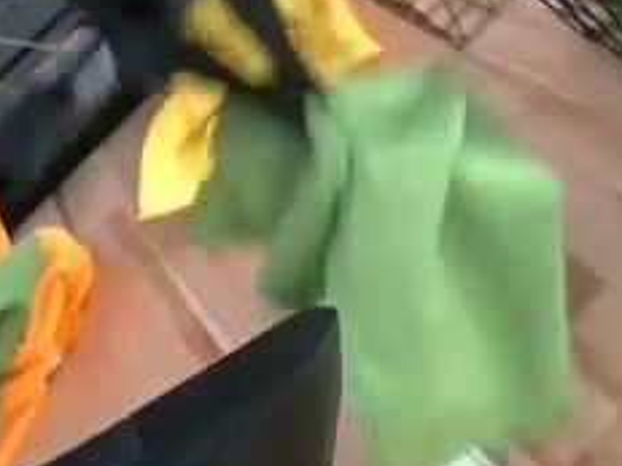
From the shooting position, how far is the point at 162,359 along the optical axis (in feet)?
1.95

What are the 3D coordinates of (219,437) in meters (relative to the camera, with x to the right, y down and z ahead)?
(-0.007, 0.017, 0.075)

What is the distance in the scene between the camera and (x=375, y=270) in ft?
1.05

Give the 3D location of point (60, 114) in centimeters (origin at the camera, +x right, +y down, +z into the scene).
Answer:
(-8.7, -4.3, 33.2)

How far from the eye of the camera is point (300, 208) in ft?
1.12

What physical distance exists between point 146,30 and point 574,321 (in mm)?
244

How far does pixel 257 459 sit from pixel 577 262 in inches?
15.33

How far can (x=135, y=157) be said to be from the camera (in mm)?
738

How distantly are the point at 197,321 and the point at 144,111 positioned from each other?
245mm

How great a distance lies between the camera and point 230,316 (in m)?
0.58

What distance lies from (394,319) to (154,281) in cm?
34.6

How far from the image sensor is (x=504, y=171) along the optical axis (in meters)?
0.30

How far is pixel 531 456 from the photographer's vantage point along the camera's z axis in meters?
0.41

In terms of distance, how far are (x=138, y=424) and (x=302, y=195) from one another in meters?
0.27

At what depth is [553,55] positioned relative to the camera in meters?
0.52

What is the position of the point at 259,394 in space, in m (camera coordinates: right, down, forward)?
(-0.004, 0.015, 0.083)

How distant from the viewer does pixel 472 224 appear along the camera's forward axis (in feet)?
1.02
